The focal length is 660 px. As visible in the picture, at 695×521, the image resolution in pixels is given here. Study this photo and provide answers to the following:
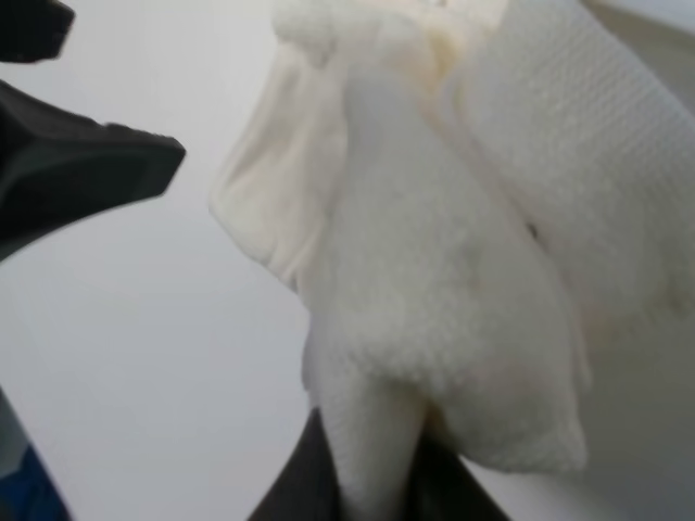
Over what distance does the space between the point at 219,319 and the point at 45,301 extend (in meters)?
0.17

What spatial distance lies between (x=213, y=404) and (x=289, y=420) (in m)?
0.05

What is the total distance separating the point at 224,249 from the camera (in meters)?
0.29

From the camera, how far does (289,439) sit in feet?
0.89

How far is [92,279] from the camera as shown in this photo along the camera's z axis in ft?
1.20

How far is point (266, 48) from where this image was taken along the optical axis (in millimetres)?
267

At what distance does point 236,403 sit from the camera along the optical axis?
0.29 meters

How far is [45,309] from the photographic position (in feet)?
1.33

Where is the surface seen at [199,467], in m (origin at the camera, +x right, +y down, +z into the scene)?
(-0.071, 0.096, 0.314)

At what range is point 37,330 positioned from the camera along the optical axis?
0.41m

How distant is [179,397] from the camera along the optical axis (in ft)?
1.05

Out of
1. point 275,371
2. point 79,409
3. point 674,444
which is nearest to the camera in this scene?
point 674,444

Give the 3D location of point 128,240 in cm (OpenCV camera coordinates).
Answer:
(-11.4, -1.1, 34.1)

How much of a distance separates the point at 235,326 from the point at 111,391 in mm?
113

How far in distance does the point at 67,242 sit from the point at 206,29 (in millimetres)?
162

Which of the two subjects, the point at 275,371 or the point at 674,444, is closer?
the point at 674,444

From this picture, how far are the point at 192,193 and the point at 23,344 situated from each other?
0.20 meters

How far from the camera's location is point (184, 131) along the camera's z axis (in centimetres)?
30.7

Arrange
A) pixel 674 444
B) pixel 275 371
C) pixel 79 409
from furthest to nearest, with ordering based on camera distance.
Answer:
pixel 79 409 → pixel 275 371 → pixel 674 444

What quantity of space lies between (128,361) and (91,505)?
0.325ft

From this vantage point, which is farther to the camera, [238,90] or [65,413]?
[65,413]

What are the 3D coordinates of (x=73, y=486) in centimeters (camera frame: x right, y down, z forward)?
(-16.4, 13.3, 39.5)

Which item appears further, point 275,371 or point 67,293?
point 67,293
